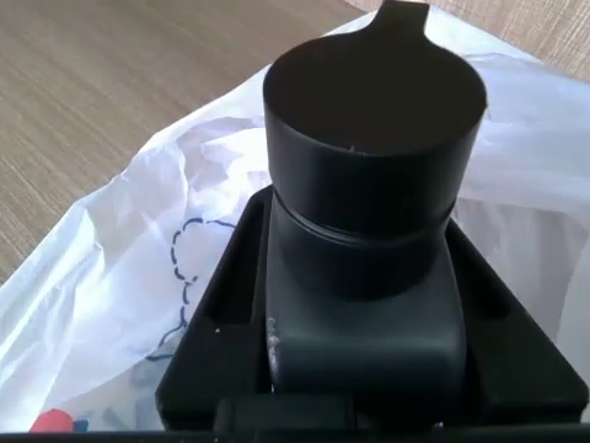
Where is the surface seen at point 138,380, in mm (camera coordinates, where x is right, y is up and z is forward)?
(-64, -65, 165)

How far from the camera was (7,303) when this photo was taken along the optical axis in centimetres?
13.6

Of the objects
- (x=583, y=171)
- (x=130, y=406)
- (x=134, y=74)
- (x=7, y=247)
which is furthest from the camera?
(x=134, y=74)

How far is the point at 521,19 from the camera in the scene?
0.27 m

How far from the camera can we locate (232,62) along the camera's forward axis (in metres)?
0.31

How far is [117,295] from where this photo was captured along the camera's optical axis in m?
0.16

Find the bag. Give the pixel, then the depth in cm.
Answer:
[123, 257], 16.6 cm

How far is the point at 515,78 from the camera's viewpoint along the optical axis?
0.13 m

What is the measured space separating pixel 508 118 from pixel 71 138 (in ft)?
0.83

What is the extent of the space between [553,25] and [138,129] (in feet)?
0.93

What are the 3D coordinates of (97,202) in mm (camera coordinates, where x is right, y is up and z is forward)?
(-82, 8, 169)

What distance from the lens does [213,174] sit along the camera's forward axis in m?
0.18

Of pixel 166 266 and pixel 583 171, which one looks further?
pixel 166 266

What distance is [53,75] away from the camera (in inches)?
11.67

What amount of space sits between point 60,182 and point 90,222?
0.10 m

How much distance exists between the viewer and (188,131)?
0.18 meters

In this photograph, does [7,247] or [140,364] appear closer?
[140,364]

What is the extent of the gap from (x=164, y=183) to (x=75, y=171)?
0.10 m
